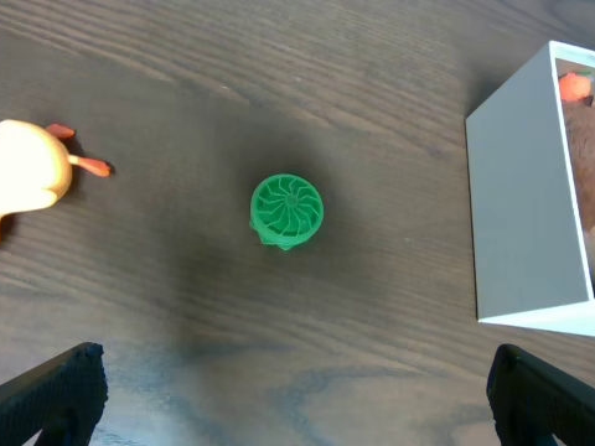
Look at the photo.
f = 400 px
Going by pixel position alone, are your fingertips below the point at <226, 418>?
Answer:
No.
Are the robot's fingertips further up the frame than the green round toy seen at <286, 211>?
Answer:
No.
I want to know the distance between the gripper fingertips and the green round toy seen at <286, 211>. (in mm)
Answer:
Something like 189 millimetres.
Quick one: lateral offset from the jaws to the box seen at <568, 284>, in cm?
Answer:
From here, 16 centimetres to the right.
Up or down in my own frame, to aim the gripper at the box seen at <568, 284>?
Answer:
You'd move down.
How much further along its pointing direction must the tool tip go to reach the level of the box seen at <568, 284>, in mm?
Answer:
Estimated 122 millimetres.
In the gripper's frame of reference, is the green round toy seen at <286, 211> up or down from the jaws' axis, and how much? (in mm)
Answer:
Go 43 millimetres down.
